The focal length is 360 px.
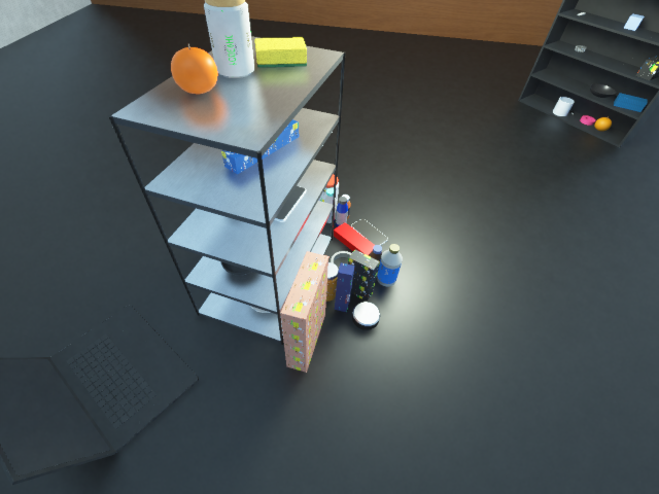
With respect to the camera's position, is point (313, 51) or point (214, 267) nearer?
point (313, 51)

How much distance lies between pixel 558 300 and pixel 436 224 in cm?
48.9

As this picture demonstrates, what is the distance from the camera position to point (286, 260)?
104.4cm

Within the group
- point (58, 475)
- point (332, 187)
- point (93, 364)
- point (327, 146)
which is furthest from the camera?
point (327, 146)

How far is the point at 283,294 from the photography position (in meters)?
0.96

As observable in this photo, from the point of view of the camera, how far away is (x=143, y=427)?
88.4 centimetres

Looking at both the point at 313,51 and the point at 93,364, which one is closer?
the point at 313,51

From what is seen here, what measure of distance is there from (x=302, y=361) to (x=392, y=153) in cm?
115.6

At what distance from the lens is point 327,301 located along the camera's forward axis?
45.52 inches

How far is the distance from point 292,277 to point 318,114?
1.483ft

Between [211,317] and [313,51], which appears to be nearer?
[313,51]

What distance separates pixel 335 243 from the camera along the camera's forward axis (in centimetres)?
133.4

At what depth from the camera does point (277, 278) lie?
1000mm

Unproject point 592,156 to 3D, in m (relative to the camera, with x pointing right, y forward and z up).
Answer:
(1.319, 1.796, 0.452)

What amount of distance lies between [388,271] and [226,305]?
1.726ft

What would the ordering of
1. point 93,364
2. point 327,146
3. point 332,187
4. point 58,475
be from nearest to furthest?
1. point 58,475
2. point 93,364
3. point 332,187
4. point 327,146

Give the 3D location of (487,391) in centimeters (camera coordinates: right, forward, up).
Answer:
(43.7, 98.9, -40.0)

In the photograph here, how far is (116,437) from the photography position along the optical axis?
0.86 m

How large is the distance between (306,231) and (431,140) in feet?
3.45

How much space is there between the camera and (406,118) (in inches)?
77.66

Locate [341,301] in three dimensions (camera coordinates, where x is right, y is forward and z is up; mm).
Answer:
(36, 1099, -166)

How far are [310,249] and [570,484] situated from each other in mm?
871

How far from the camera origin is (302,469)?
0.85 meters
